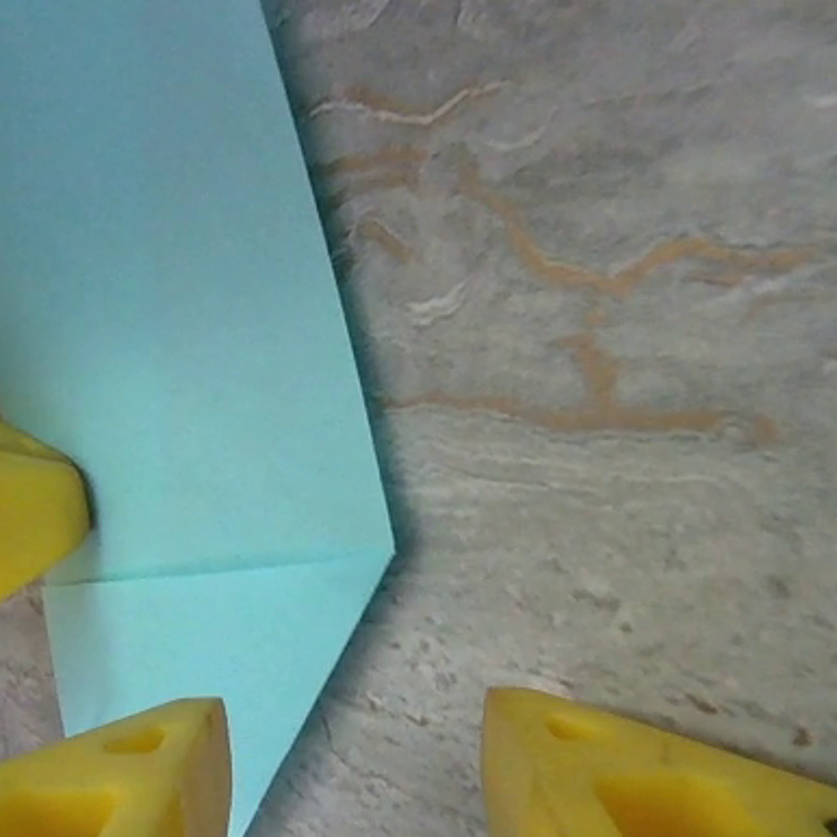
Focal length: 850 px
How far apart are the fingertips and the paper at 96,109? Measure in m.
About 0.101 m.

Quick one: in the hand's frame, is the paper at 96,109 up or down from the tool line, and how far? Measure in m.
0.058 m up.

